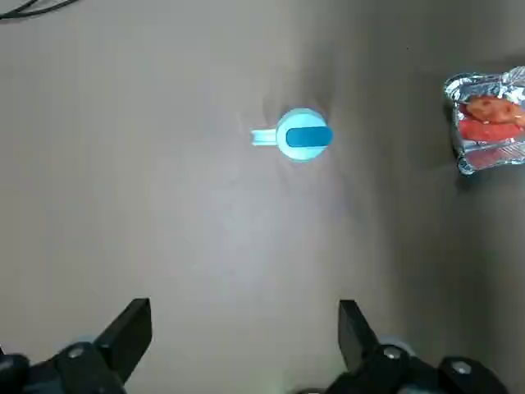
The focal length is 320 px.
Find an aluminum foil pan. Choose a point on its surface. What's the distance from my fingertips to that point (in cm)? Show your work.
Where the fingertips would meet: pixel (247, 304), depth ≈ 15.6 cm
Aluminum foil pan: pixel (487, 102), depth ≈ 51.4 cm
Forward = object depth - fingertip depth = 51.4 - 15.6 = 35.8 cm
Right of the fingertips ≈ 37.3 cm
Down from the fingertips ≈ -21.3 cm
Distance = sqrt(forward^2 + right^2 + down^2) = sqrt(35.8^2 + 37.3^2 + (-21.3)^2) = 55.9 cm
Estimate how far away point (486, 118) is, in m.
0.520
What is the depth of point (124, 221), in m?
0.624
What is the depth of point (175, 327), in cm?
67.5
